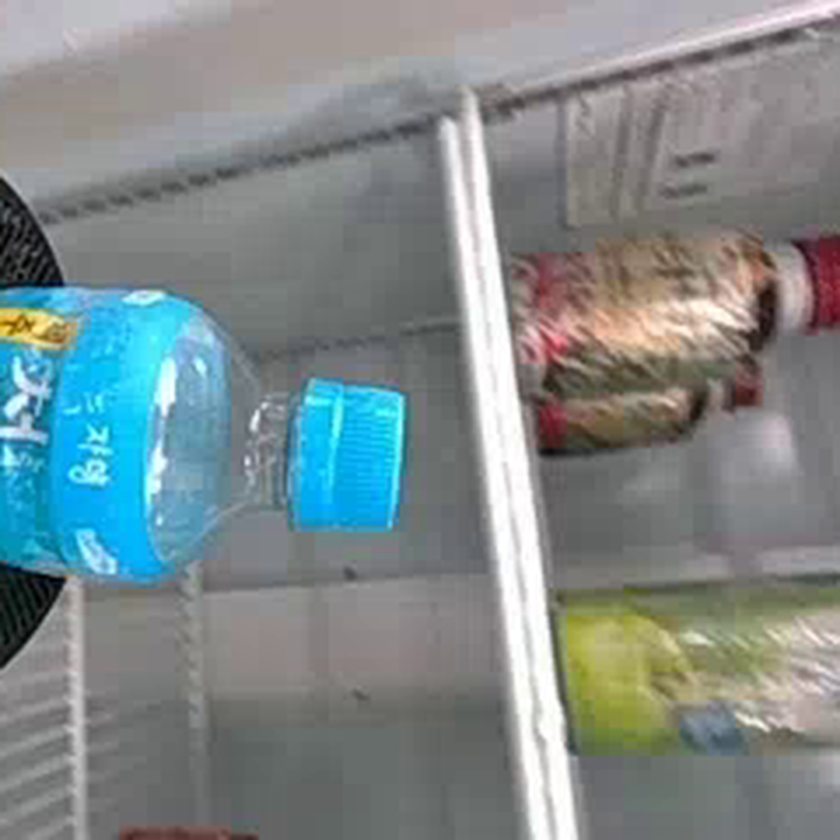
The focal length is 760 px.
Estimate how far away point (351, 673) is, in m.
0.593
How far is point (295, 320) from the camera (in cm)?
56.2
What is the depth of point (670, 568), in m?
0.540
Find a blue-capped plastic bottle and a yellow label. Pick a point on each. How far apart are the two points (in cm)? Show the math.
Blue-capped plastic bottle: pixel (47, 428), depth ≈ 14.1 cm
Yellow label: pixel (36, 327), depth ≈ 15.0 cm
Offset in the image plane ≈ 2.1 cm
Depth offset = 15.0 - 14.1 = 0.9 cm
Total distance = √(offset in the image plane² + depth offset²) = √(2.1² + 0.9²) = 2.3 cm
